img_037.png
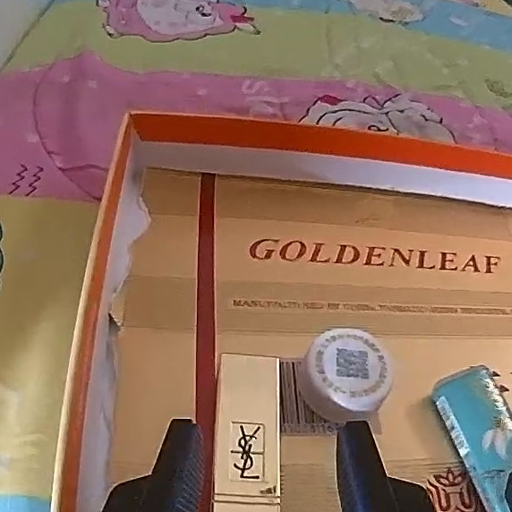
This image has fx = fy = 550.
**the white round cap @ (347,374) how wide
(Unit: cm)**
about 2.9 cm

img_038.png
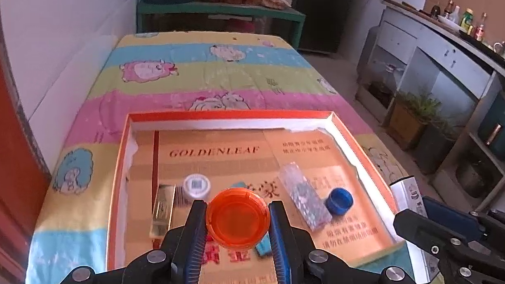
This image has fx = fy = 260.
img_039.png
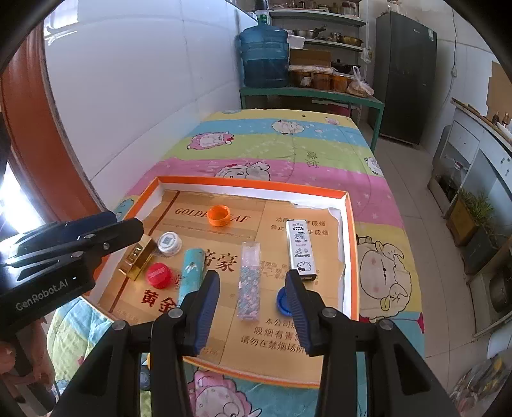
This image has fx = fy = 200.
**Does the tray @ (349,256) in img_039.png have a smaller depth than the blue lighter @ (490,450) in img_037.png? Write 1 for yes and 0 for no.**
0

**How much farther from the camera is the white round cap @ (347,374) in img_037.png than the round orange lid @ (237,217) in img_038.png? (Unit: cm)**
5.1 cm

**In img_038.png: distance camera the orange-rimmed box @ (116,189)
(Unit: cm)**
about 22.0 cm

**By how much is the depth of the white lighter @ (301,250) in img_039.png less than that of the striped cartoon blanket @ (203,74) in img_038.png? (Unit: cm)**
27.7 cm

